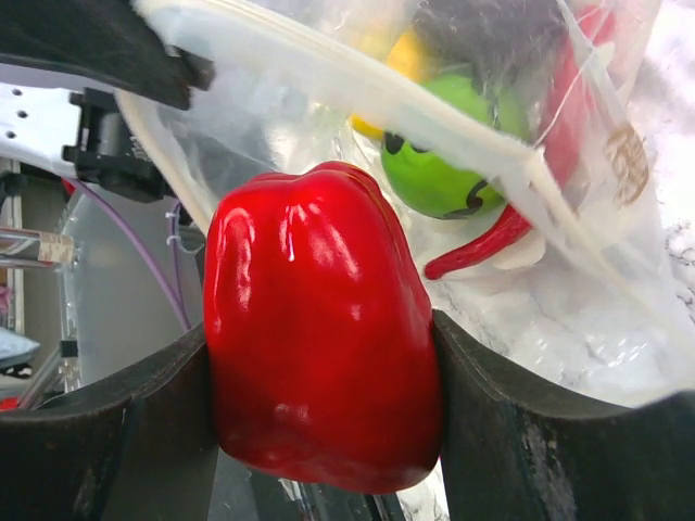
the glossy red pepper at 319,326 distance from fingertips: 46 mm
